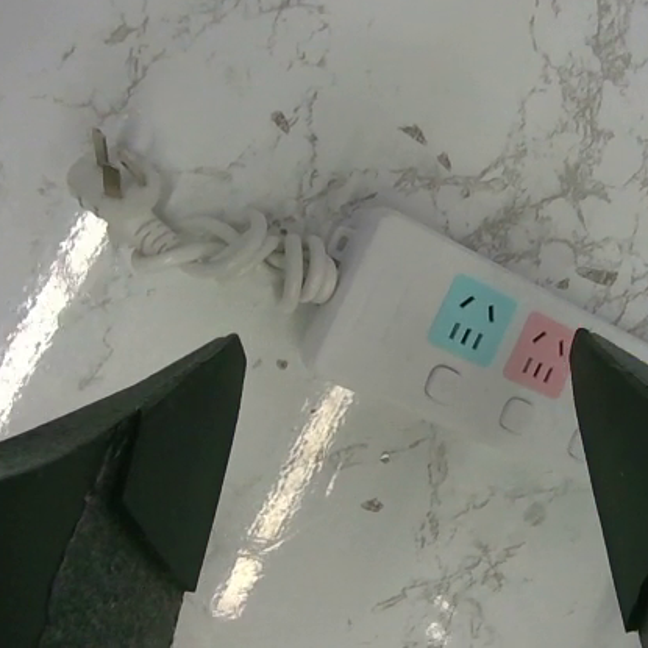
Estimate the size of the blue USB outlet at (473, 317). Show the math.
True span ≈ 3.3 cm
Edges: (456, 353), (488, 288)
Span in pixels = √((488 − 456)² + (353 − 288)²) = 72 px
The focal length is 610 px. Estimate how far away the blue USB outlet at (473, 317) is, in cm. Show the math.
Distance from the camera = focal length × true span / span in pixels = 610 × 3.3 / 72 = 28.0 cm
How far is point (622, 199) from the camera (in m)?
0.331
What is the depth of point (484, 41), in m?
0.299
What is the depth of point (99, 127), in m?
0.251
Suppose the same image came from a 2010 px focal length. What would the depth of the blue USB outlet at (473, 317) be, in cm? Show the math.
Distance from the camera = focal length × true span / span in pixels = 2010 × 3.3 / 72 = 92.1 cm
